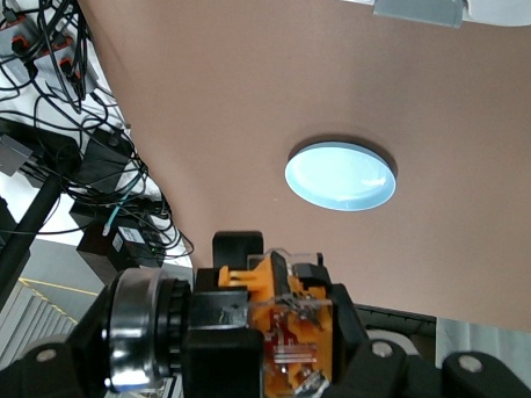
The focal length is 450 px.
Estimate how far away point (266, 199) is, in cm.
88.3
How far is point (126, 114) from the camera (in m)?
0.770
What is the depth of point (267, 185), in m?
0.845
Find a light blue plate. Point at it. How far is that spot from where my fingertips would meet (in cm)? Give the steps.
Where the fingertips would meet: at (224, 299), depth ≈ 16.4 cm
Light blue plate: at (337, 175), depth ≈ 76.4 cm
Forward = object depth − fingertip depth = 76.4 − 16.4 = 60.0 cm
Right of the fingertips ≈ 15.3 cm
Down from the fingertips ≈ 0.7 cm
Total distance = √(forward² + right² + down²) = √(60.0² + 15.3² + 0.7²) = 61.9 cm
